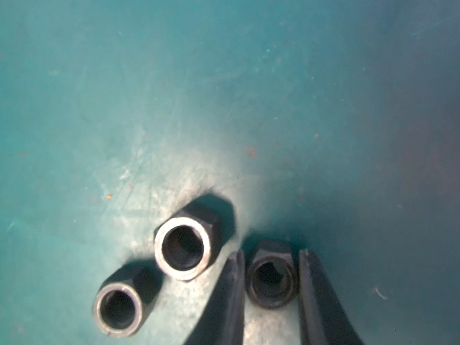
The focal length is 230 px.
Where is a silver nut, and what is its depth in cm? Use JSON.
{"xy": [189, 236], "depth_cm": 9.8}
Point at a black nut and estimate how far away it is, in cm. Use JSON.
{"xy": [273, 279], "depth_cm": 9.5}
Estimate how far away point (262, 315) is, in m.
0.10
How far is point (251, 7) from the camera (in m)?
0.10
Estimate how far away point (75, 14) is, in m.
0.10
